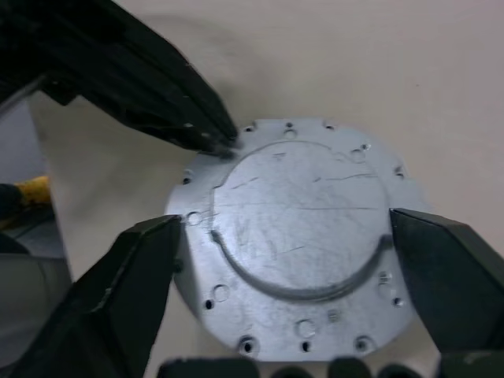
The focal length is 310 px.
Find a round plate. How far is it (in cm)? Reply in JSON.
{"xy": [291, 277], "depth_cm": 8.7}
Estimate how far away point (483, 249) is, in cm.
6.7
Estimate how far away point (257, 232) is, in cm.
9.4
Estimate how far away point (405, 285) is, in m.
0.09
